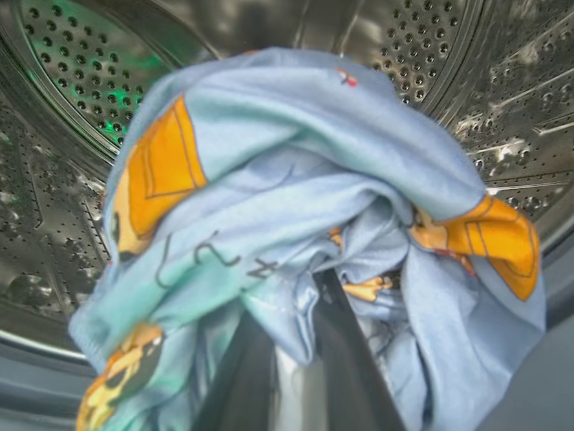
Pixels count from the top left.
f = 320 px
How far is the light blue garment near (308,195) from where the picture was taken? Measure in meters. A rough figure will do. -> roughly 0.07 m
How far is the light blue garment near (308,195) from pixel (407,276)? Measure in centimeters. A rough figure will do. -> roughly 4 cm
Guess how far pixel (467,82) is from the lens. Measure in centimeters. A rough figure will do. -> roughly 33 cm
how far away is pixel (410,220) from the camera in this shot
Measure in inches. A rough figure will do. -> roughly 3 in
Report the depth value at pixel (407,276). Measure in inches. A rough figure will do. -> roughly 3 in
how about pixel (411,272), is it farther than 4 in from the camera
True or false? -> false
